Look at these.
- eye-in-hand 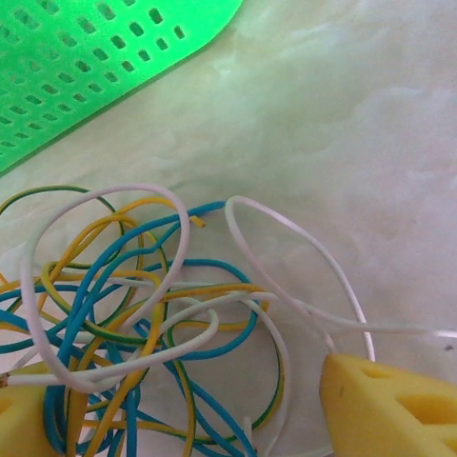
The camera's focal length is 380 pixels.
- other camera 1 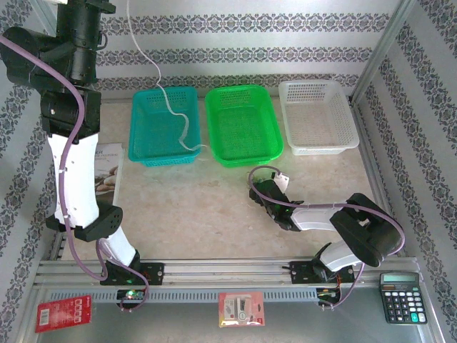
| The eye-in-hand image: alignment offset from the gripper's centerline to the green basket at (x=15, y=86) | 62 mm left and 63 mm up |
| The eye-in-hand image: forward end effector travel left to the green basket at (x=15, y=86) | 61 mm |
